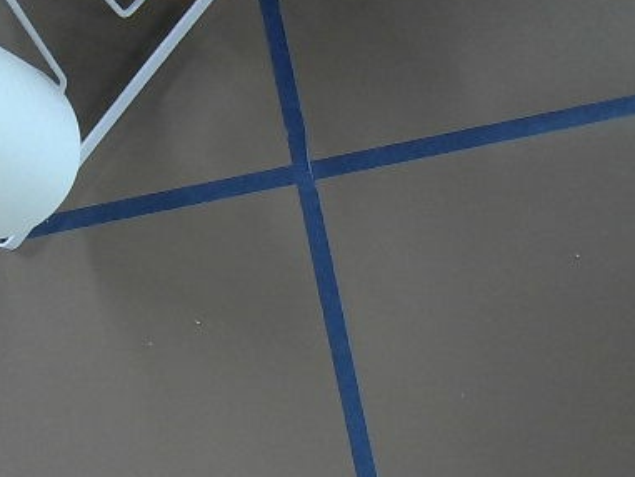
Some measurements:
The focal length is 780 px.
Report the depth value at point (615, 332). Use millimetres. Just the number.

389

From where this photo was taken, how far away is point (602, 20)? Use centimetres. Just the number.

40.6

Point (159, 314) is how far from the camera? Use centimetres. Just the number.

38.4

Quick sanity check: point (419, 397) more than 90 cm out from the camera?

no

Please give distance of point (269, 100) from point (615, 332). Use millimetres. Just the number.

209

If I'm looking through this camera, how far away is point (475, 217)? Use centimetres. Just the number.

39.4

